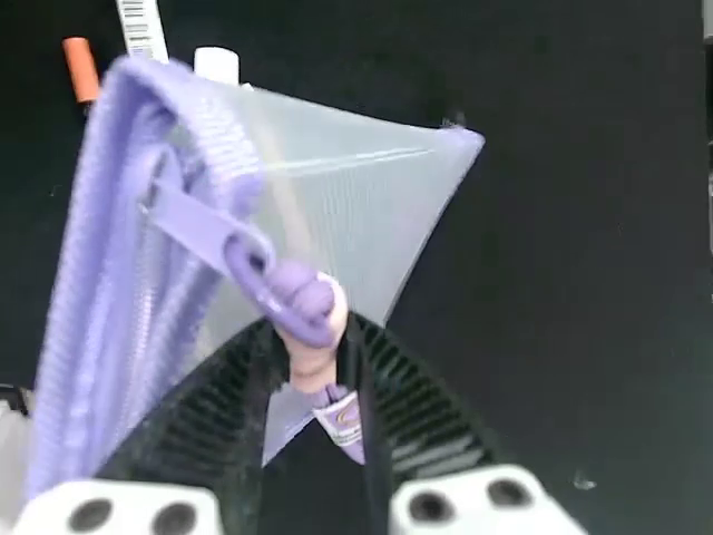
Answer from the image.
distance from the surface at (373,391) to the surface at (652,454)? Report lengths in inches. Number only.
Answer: 15
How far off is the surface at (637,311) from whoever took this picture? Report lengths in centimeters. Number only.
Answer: 37
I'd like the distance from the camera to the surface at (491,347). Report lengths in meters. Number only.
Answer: 0.32
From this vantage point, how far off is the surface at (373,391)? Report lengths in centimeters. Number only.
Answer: 10
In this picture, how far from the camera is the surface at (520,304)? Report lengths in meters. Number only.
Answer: 0.32
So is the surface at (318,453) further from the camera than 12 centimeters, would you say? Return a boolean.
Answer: True
